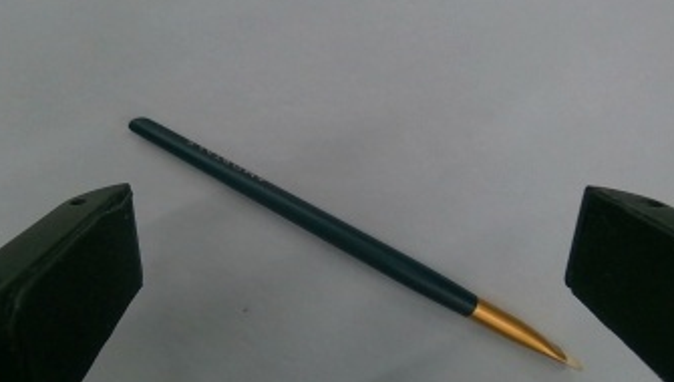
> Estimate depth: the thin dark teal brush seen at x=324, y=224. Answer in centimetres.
12.4 centimetres
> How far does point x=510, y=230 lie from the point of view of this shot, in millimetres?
142 millimetres
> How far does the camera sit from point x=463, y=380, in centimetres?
14.0 centimetres
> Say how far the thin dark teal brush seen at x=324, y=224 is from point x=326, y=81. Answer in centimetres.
4.2 centimetres
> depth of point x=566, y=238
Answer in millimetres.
146 millimetres
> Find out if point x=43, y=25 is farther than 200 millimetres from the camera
no
